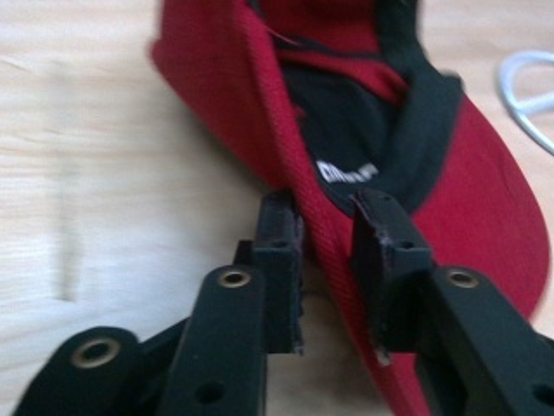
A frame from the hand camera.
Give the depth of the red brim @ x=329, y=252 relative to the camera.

10.0 centimeters

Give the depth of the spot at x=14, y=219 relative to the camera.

16.3 centimeters

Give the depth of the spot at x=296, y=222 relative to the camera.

9.5 centimeters

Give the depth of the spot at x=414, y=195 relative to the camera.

19.8 centimeters

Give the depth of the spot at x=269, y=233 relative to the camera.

8.6 centimeters

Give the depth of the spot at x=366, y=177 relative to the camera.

19.9 centimeters

